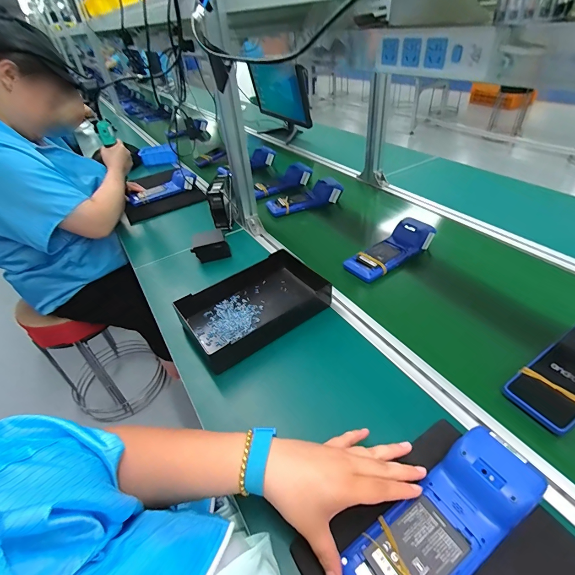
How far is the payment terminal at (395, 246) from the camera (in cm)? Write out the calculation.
Edges: (356, 276), (428, 224)
True span ≈ 19.8 cm
Span in pixels = √((428 - 356)² + (276 - 224)²) = 89 px
Focal length ≈ 330 px
Distance = focal length · true span / span in pixels = 330 · 19.8 / 89 = 73.4 cm
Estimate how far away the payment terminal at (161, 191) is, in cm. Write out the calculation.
Edges: (126, 198), (196, 176)
True span ≈ 23.7 cm
Span in pixels = √((196 - 126)² + (198 - 176)²) = 73 px
Distance = focal length · true span / span in pixels = 330 · 23.7 / 73 = 107.1 cm
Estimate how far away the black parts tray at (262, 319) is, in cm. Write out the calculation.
Edges: (192, 346), (315, 272)
True span ≈ 27.4 cm
Span in pixels = √((315 - 192)² + (346 - 272)²) = 144 px
Distance = focal length · true span / span in pixels = 330 · 27.4 / 144 = 62.8 cm
